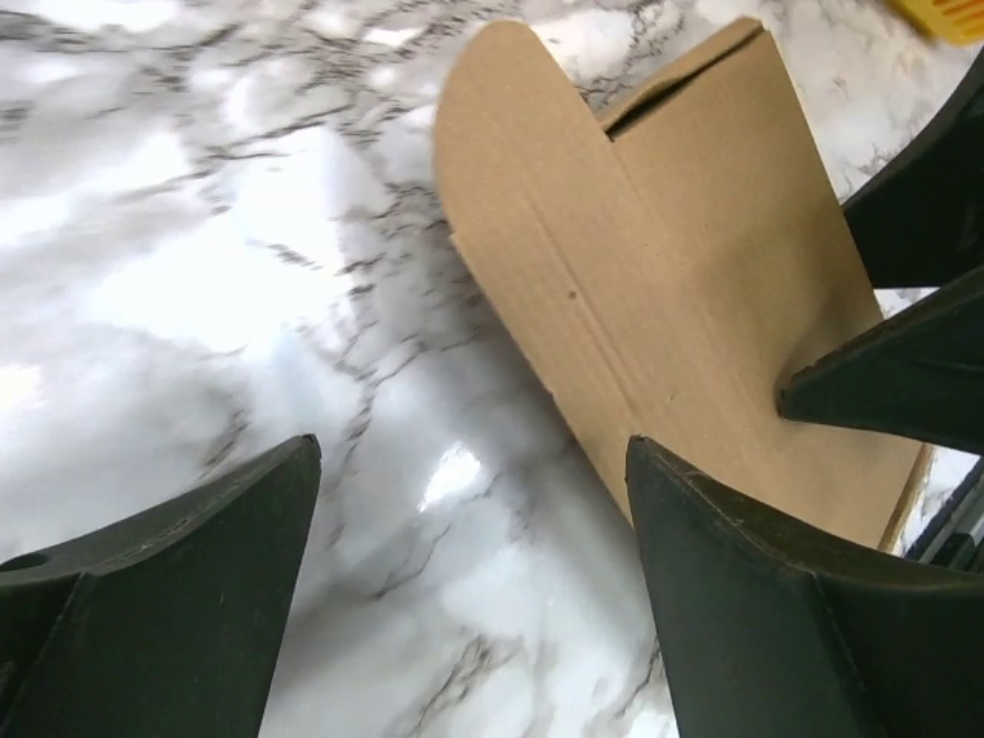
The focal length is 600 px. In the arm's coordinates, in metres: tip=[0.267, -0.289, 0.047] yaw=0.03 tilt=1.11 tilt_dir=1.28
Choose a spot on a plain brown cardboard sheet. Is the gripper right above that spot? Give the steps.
Plain brown cardboard sheet: pixel (661, 249)
Where the gripper would land: (414, 454)
Offset right in the picture ≈ 0.045 m
Offset up in the picture ≈ 0.054 m
Picture right, in the arm's axes = (cos(yaw), sin(yaw)) = (cos(0.03), sin(0.03)) = (1.000, 0.030)
Picture up, in the arm's axes = (-sin(yaw), cos(yaw)) = (-0.030, 1.000)
Move = offset right × picture right + offset up × picture up = 0.045 × (1.000, 0.030) + 0.054 × (-0.030, 1.000) = (0.043, 0.055) m
Goal = tip + move = (0.267, -0.289) + (0.043, 0.055) = (0.310, -0.234) m
Length of the move = √(0.043² + 0.055²) = 0.070 m
Lined up (within 0.02 m)? 0.070 ≥ 0.02, so no
